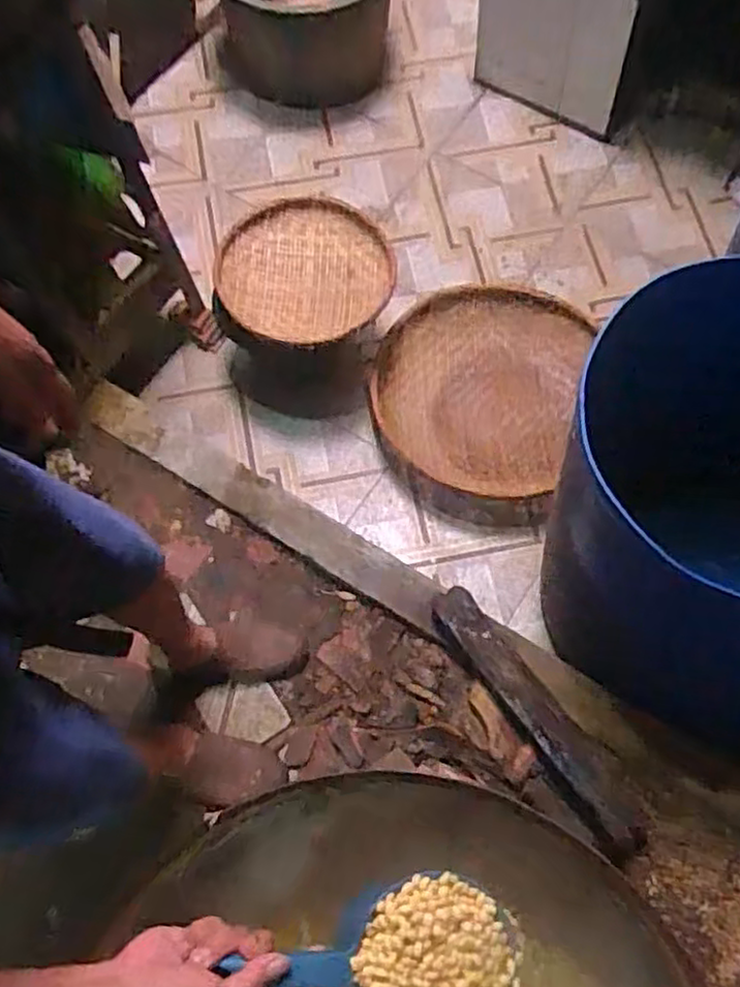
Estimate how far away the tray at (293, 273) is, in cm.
149.4
